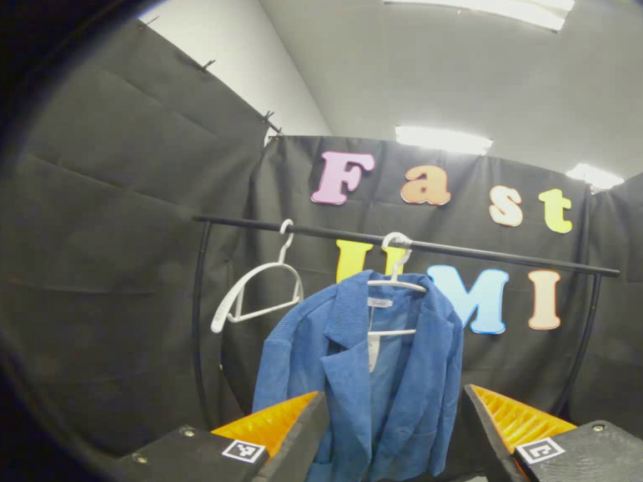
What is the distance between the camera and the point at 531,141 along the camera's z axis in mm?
2184

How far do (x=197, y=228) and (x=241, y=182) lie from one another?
0.39 m

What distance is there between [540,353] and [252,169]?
175.0cm

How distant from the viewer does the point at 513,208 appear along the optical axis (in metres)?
0.98

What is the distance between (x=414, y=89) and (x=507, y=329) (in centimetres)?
269.5

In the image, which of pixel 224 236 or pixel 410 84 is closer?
pixel 224 236

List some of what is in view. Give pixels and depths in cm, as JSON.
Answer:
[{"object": "blue jacket", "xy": [364, 385], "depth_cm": 33.5}]

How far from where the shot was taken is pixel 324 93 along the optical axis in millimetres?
2642

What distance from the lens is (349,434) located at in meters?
0.32

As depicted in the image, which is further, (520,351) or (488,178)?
(488,178)

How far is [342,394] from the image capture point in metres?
0.32

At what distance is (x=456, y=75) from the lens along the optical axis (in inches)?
72.01

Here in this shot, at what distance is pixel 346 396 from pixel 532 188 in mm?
1260

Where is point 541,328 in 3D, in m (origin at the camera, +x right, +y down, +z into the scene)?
(0.881, 0.410, 0.755)

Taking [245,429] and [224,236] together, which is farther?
[224,236]

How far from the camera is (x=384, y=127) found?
124.69 inches

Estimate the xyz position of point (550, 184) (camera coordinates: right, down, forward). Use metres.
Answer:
(1.060, -0.339, 0.891)

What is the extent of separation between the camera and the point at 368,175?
128.4 cm
